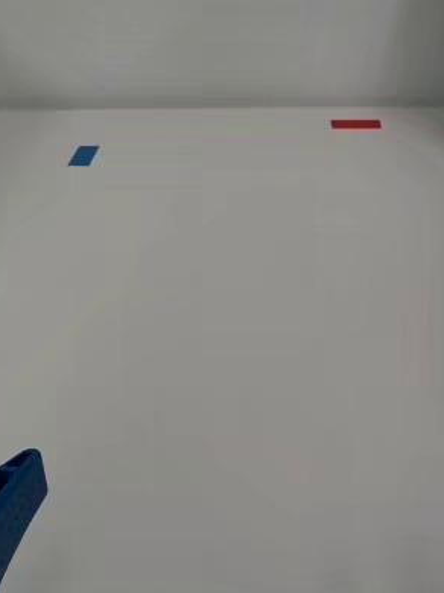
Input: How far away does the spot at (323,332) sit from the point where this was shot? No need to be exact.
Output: about 0.34 meters
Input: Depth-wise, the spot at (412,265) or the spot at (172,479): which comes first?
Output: the spot at (172,479)
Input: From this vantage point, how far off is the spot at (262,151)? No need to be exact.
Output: about 0.52 meters
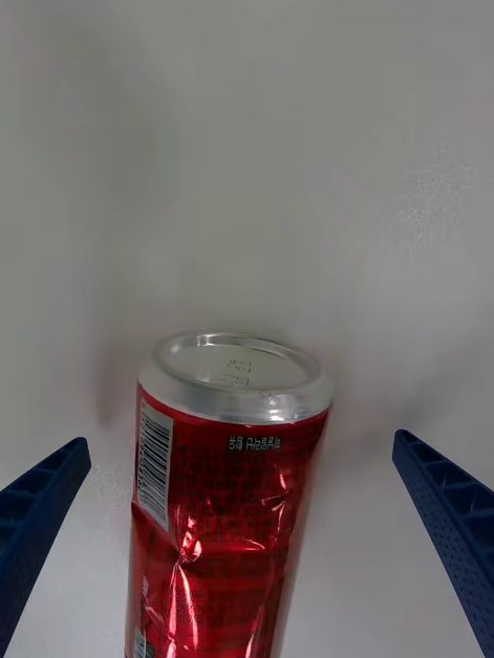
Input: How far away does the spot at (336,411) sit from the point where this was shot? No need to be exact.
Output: about 0.14 meters
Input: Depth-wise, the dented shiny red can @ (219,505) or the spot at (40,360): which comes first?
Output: the dented shiny red can @ (219,505)
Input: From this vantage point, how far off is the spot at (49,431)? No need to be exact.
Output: about 0.15 meters
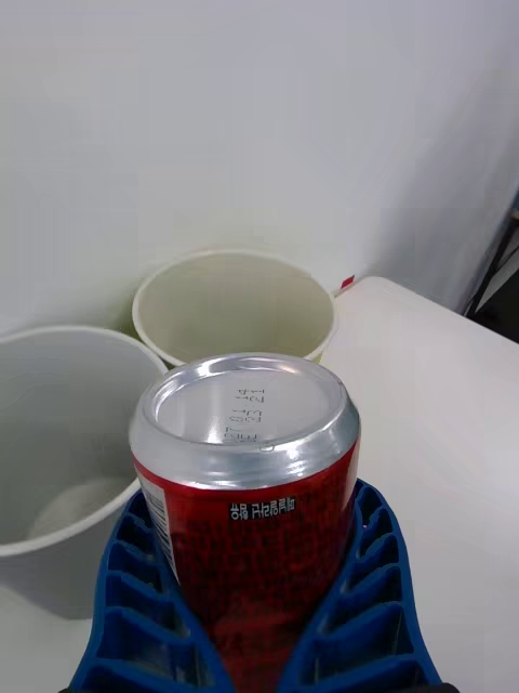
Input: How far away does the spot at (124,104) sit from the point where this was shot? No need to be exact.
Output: about 0.36 meters
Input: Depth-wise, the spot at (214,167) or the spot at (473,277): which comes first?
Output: the spot at (214,167)
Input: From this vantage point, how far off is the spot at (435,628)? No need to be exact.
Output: about 0.41 meters
